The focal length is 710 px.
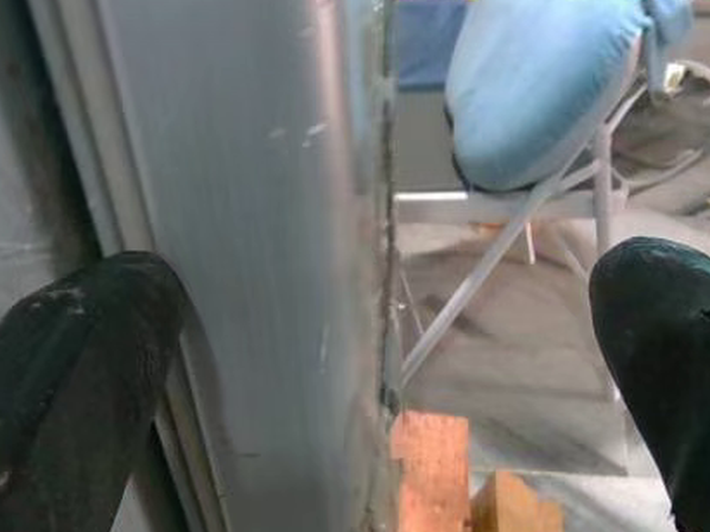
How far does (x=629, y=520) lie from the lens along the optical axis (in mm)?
992

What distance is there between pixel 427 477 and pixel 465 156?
0.40 metres

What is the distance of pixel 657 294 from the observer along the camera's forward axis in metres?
0.09

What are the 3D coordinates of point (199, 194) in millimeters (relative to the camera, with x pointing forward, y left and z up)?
(89, 20, 9)

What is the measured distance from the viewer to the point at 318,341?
105mm

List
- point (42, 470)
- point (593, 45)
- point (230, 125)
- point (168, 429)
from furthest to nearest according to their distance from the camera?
point (593, 45) → point (168, 429) → point (230, 125) → point (42, 470)

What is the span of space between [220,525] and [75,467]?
0.07 meters

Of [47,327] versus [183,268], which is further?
[183,268]

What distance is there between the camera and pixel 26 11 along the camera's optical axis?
0.08 m

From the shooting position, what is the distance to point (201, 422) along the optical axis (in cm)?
11.4

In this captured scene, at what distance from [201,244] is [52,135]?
2.3cm

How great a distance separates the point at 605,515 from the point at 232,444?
101.0 cm

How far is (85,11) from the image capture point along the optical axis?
0.08 metres

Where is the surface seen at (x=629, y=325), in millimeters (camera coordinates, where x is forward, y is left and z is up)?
(91, -35, -8)

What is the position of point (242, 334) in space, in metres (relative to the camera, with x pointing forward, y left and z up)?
(0.102, 0.016, -0.010)

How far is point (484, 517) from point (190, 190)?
93.7 cm

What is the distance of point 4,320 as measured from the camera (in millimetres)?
75

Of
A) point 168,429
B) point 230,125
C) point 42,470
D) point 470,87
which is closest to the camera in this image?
point 42,470

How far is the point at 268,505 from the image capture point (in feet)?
0.41

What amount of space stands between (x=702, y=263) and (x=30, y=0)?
0.09 metres

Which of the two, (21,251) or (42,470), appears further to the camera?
(21,251)

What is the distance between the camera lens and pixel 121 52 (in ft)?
0.26

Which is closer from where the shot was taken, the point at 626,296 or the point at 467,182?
the point at 626,296
